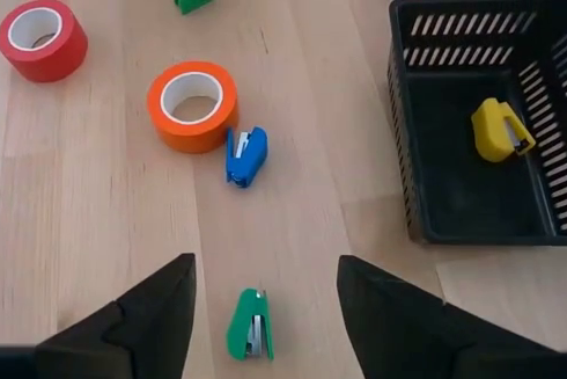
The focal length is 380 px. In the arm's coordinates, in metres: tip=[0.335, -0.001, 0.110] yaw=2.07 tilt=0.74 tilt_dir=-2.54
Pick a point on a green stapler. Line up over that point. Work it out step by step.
Green stapler: at (251, 325)
Where the gripper would land: (274, 314)
Offset right in the picture: about -0.013 m
Offset up in the picture: about -0.007 m
Picture right, in the arm's axes = (cos(yaw), sin(yaw)) = (cos(2.07), sin(2.07)) = (-0.479, 0.878)
Picture up, in the arm's axes = (-sin(yaw), cos(yaw)) = (-0.878, -0.479)
Move = offset right * picture right + offset up * picture up = -0.013 * (-0.479, 0.878) + (-0.007) * (-0.878, -0.479) = (0.012, -0.008) m
New position = tip + move = (0.335, -0.001) + (0.012, -0.008) = (0.347, -0.009) m
Length of the move = sqrt(0.012^2 + (-0.008)^2) = 0.014 m
Lined up already (within 0.02 m)? 0.014 < 0.02, so yes
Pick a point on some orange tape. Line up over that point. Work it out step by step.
Orange tape: at (193, 104)
Where the gripper would land: (274, 314)
Offset right in the picture: about -0.053 m
Offset up in the picture: about 0.149 m
Picture right, in the arm's axes = (cos(yaw), sin(yaw)) = (cos(2.07), sin(2.07)) = (-0.479, 0.878)
Picture up, in the arm's axes = (-sin(yaw), cos(yaw)) = (-0.878, -0.479)
Move = offset right * picture right + offset up * picture up = -0.053 * (-0.479, 0.878) + 0.149 * (-0.878, -0.479) = (-0.105, -0.118) m
New position = tip + move = (0.335, -0.001) + (-0.105, -0.118) = (0.230, -0.119) m
Length of the move = sqrt((-0.105)^2 + (-0.118)^2) = 0.158 m
Lined up already (within 0.02 m)? 0.158 >= 0.02, so no
